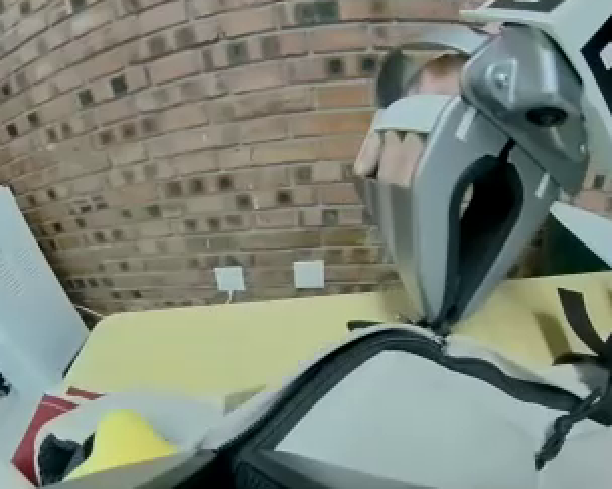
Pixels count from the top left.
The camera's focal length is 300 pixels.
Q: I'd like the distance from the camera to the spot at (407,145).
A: ~16.1 centimeters.
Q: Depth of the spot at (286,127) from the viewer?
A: ~72.7 centimeters.
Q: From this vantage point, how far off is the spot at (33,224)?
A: ~81.4 centimeters.
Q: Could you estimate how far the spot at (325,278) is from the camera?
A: ~94.6 centimeters.
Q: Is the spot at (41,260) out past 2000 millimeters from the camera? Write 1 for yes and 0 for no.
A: 0
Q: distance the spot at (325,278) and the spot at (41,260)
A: ~91.0 centimeters.
